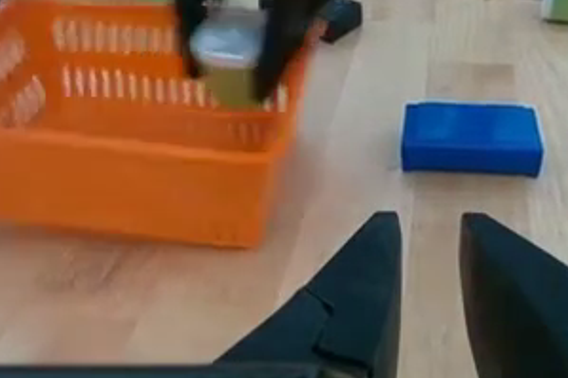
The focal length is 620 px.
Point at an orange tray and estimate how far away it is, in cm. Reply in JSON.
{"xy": [63, 99], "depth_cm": 31.6}
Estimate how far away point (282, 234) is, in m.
0.253
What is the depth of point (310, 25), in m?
0.255
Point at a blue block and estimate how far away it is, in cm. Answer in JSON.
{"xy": [464, 137], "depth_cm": 27.6}
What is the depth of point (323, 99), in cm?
33.3
